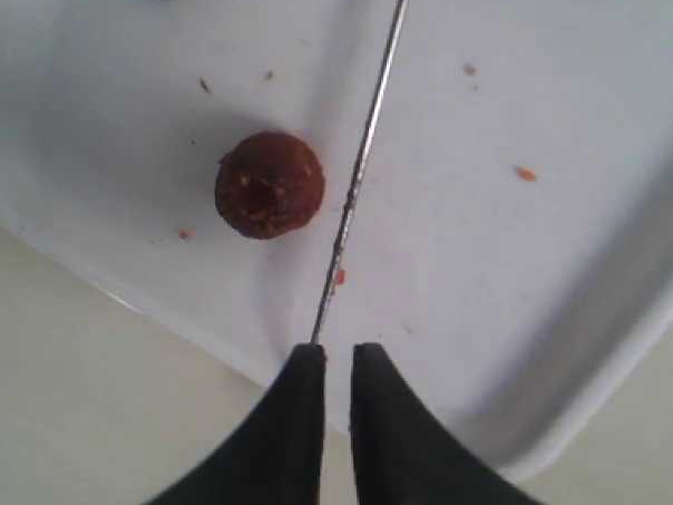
Compute the depth of point (615,206) in camera coordinates. Give it in centimetres. Digits only. 13.4
Tell me the distance between the camera and point (153,84). Give it in centimetres. Digits only. 15.2
How far apart, point to point, are point (615,206) and point (556,149) (centimetres)? Digits only. 2.0
From where the camera sits, does point (544,470) lie nearer than point (265,41)? (Y/N) N
What distance separates point (543,215) from point (153,84) (centimetres)? Digits only. 11.1
